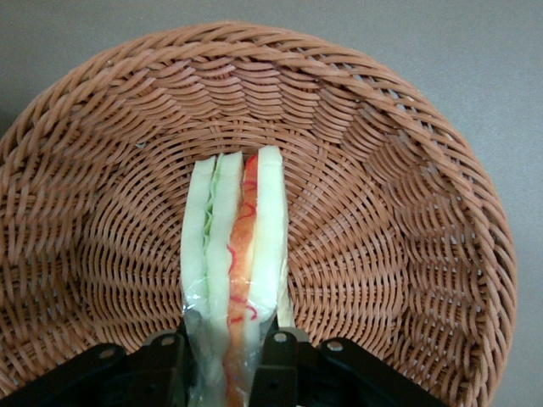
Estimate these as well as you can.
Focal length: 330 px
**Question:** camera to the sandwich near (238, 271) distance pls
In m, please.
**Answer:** 0.133

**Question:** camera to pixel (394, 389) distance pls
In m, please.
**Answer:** 0.091

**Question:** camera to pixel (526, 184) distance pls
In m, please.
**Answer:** 0.209

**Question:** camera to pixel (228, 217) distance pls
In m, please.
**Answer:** 0.146

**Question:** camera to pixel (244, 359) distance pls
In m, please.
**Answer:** 0.124

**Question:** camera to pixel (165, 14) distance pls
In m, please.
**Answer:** 0.197

